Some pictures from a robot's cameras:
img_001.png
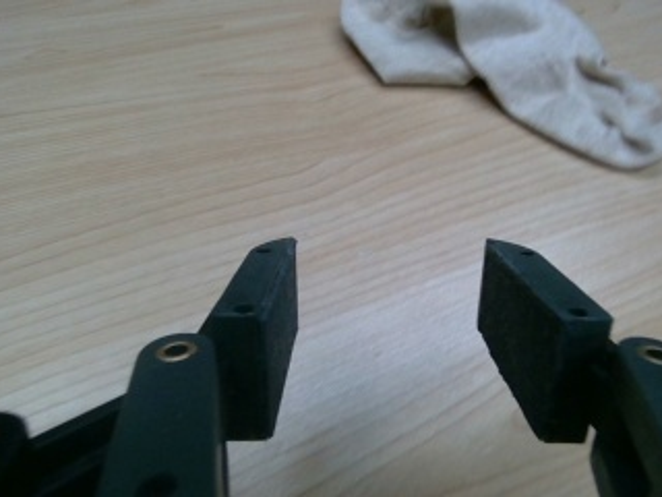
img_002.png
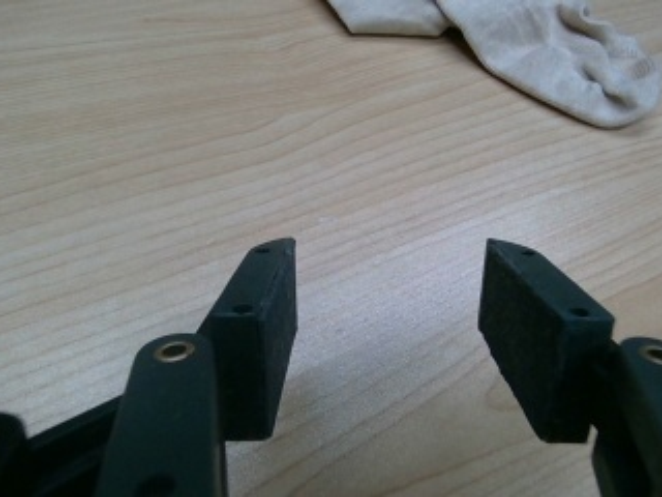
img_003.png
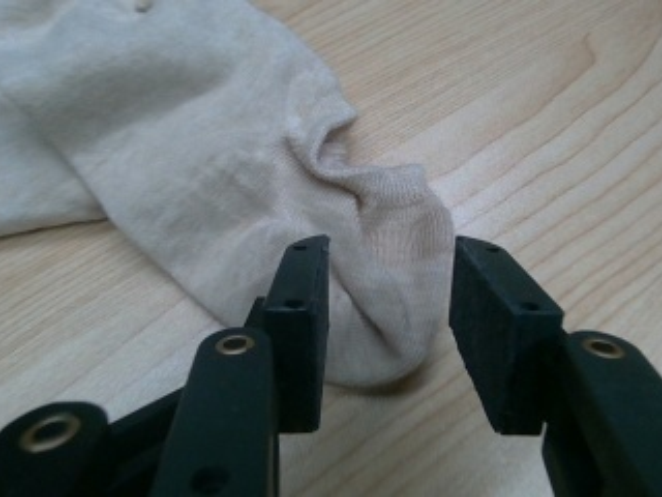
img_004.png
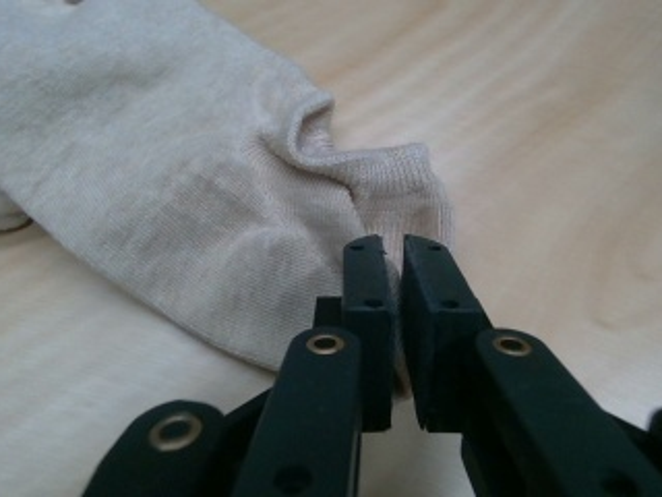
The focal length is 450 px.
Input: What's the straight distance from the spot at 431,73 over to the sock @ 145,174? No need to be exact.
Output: 11 centimeters
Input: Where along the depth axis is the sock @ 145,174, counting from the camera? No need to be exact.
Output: 10 centimeters
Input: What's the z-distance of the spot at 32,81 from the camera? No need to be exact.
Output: 11 centimeters
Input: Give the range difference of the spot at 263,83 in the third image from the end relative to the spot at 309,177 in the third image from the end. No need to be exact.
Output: 3 centimeters
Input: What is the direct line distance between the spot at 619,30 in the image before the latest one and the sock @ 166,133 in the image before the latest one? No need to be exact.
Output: 19 centimeters
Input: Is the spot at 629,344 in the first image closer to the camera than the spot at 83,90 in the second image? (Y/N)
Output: Y
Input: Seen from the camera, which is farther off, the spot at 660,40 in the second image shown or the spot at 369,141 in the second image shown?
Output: the spot at 660,40 in the second image shown
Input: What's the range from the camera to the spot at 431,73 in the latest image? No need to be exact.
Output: 16 centimeters
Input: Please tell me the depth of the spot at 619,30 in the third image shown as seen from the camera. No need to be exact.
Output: 19 centimeters
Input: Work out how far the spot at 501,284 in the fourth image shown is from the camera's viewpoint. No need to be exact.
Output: 12 centimeters
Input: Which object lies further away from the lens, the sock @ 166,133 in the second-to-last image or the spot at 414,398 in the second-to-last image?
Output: the sock @ 166,133 in the second-to-last image
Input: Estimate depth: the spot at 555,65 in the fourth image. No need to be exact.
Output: 16 centimeters
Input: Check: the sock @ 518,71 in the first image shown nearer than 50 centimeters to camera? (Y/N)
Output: Y
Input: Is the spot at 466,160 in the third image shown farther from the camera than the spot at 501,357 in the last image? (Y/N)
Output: Y
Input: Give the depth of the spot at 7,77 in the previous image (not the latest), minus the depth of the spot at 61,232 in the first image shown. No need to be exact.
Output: -4 centimeters
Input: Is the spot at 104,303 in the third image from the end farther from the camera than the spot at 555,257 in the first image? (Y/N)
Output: N
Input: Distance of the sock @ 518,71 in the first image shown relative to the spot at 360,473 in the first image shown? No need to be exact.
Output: 21 centimeters
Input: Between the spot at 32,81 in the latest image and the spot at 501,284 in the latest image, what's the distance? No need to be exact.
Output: 13 centimeters
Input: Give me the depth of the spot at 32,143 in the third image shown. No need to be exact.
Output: 15 centimeters
